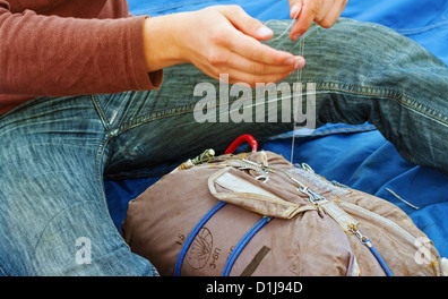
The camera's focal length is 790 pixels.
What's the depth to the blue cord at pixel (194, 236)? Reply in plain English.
Measured from the camera, the blue cord at pixel (194, 236) is 96.6cm away.
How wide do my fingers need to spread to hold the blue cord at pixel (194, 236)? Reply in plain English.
The blue cord at pixel (194, 236) is approximately 0.7cm in width.
